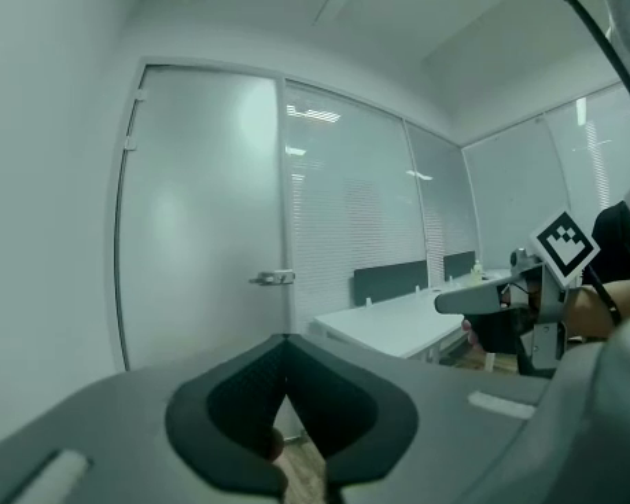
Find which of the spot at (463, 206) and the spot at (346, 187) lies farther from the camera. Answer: spot at (463, 206)
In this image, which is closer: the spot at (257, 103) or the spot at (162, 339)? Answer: spot at (162, 339)
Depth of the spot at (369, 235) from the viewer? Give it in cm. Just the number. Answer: 139.8
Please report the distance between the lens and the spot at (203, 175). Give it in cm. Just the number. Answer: 90.4
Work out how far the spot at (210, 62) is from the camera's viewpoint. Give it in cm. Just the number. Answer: 86.4
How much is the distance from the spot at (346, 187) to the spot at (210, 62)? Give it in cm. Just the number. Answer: 120.4
